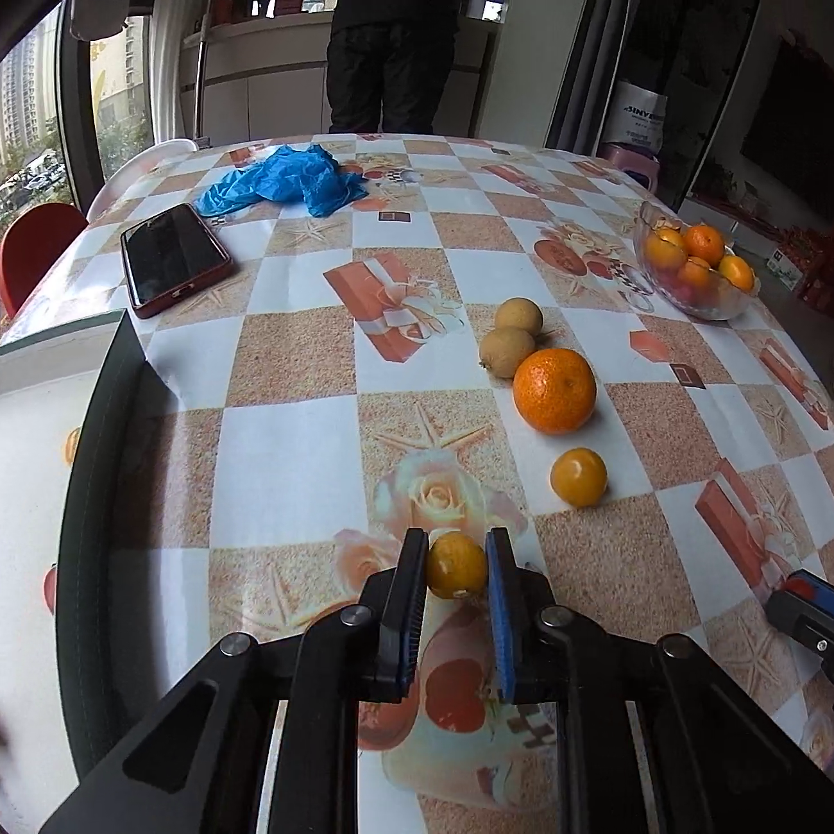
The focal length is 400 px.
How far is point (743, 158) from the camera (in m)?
1.568
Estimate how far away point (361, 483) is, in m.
0.149
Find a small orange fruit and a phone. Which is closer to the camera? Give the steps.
Small orange fruit: at (455, 565), depth ≈ 11.2 cm
Phone: at (172, 256), depth ≈ 20.6 cm
Comparison: 11.2 < 20.6
Closer: small orange fruit
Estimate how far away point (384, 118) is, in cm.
91.8
